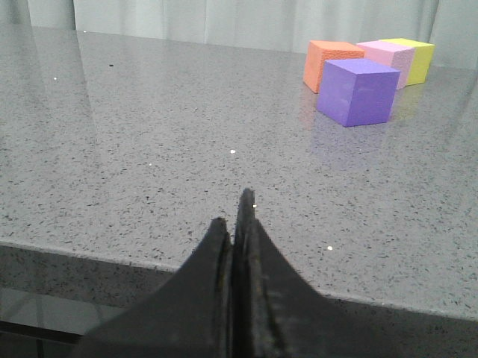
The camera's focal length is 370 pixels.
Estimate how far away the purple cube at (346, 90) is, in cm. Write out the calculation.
Actual size ≈ 8.1 cm
Endpoints: (321, 84), (392, 101)
Size in pixels = √((392 - 321)² + (101 - 84)²) = 73 px
Distance = focal length × actual size / size in pixels = 370 × 8.1 / 73 = 41.1 cm
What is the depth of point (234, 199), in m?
0.266
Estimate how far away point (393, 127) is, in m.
0.412
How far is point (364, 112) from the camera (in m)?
0.404
